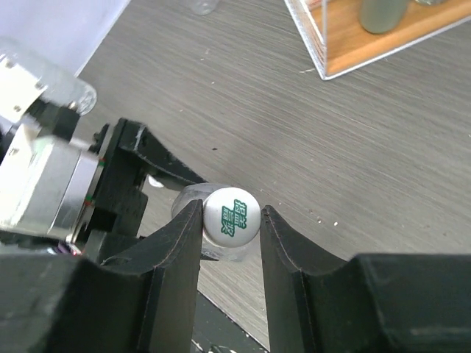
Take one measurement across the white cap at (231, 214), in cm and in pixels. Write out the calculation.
True span ≈ 2.9 cm
Edges: (231, 187), (231, 247)
Apparent span = 247 − 187 = 60 px
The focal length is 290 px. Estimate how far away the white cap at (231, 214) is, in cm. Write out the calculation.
Distance from the camera = focal length × true span / apparent span = 290 × 2.9 / 60 = 14.0 cm
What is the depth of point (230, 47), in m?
0.503
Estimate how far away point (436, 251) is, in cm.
34.8
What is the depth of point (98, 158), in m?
0.140
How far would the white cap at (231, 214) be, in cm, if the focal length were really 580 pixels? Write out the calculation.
Distance from the camera = focal length × true span / apparent span = 580 × 2.9 / 60 = 28.0 cm
